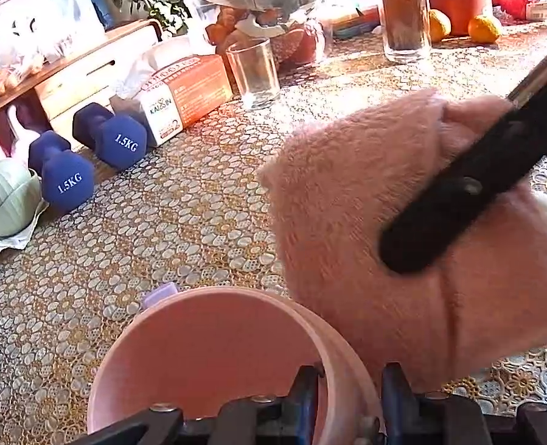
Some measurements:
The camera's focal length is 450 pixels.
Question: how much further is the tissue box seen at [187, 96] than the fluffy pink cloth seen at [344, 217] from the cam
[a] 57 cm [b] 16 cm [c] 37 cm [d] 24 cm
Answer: [c] 37 cm

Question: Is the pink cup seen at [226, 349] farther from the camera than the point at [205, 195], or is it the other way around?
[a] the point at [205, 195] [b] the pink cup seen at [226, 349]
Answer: [a] the point at [205, 195]

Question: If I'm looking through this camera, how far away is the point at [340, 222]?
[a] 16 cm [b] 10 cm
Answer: [a] 16 cm

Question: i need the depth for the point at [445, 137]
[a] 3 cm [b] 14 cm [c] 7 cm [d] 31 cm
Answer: [b] 14 cm

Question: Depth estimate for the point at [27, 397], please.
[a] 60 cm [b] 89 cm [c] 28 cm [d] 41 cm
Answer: [c] 28 cm

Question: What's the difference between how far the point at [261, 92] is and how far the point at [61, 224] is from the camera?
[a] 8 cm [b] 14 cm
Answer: [a] 8 cm

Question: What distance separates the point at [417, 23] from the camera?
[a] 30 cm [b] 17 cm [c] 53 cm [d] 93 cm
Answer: [c] 53 cm

